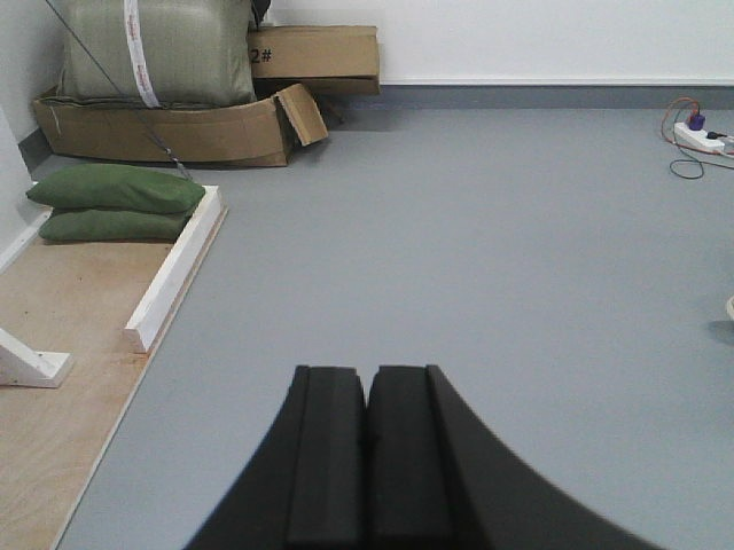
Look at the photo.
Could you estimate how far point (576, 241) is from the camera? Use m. 1.71 m
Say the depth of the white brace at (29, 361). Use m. 1.25 m
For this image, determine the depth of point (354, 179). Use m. 2.06 m
